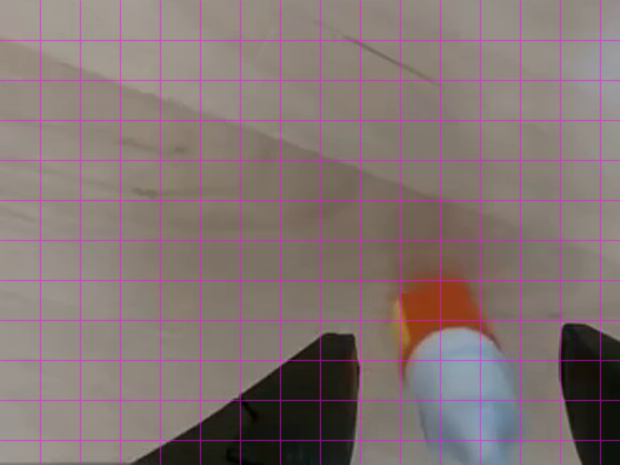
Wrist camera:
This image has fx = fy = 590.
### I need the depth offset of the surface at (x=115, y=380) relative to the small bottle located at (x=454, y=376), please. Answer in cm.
About 3.7 cm.

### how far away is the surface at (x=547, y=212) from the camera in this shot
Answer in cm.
About 11.0 cm.

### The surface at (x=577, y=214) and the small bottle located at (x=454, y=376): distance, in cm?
About 4.5 cm.

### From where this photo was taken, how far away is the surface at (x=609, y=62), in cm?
About 10.2 cm.

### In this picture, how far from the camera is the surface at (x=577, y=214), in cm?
About 10.9 cm.

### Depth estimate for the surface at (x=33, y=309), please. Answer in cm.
About 12.2 cm.

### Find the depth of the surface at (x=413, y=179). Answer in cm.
About 11.0 cm.

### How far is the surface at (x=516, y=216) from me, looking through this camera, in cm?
About 11.0 cm.

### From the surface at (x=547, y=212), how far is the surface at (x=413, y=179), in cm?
About 2.8 cm.

